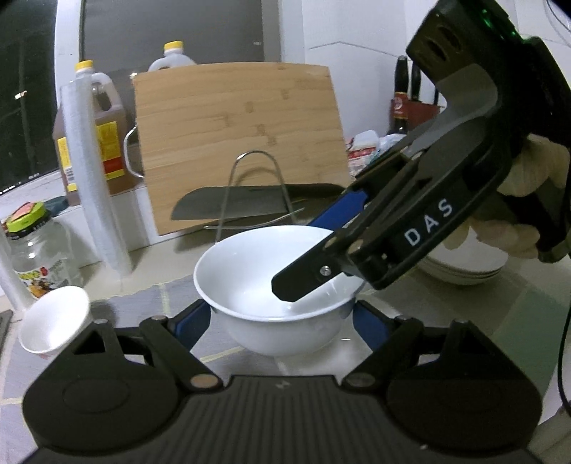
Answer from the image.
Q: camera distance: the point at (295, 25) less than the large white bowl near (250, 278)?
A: nope
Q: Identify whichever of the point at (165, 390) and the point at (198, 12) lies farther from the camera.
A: the point at (198, 12)
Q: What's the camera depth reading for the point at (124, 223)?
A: 39.1 centimetres
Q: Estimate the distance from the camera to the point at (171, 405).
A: 4.5 centimetres
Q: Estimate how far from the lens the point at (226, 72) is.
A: 36.5 centimetres
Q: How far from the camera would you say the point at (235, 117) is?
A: 38.0 centimetres
